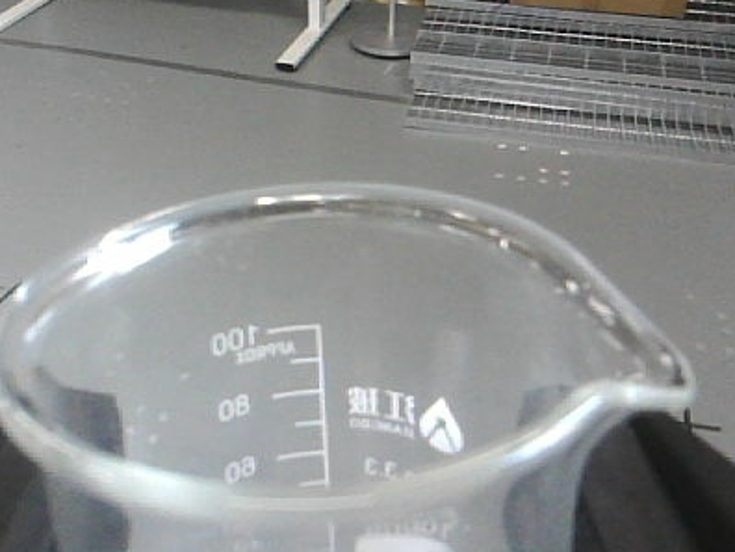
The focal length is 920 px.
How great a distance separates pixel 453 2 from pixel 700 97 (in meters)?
0.750

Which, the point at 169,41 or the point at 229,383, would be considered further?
the point at 169,41

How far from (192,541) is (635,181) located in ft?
7.535

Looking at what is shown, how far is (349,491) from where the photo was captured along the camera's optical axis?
92 millimetres

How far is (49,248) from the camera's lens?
1957 mm

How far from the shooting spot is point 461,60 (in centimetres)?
254.3

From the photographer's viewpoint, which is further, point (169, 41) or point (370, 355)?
point (169, 41)

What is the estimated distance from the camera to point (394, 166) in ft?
7.564

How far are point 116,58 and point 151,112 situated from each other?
423 mm

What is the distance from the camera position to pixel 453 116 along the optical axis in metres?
2.515

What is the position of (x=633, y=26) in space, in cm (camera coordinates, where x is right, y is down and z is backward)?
(75.4, -70.8, -260.5)

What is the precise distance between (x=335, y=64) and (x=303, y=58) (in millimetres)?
99

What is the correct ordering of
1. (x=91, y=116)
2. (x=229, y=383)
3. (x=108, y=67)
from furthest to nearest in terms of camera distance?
(x=108, y=67) > (x=91, y=116) > (x=229, y=383)

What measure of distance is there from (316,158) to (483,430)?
221.1cm

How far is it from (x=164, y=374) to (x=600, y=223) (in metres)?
2.063

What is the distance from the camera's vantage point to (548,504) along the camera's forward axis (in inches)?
4.23

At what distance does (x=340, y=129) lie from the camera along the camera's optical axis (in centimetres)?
245.4

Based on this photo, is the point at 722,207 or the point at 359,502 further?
the point at 722,207

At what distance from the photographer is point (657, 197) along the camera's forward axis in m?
2.215

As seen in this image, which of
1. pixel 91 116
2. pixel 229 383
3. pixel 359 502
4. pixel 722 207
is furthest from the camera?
pixel 91 116

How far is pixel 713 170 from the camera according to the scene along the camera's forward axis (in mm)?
2340

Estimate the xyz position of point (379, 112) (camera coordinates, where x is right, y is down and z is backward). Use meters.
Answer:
(0.034, -0.458, -2.542)

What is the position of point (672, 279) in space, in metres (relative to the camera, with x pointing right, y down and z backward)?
(0.634, 0.005, -1.955)
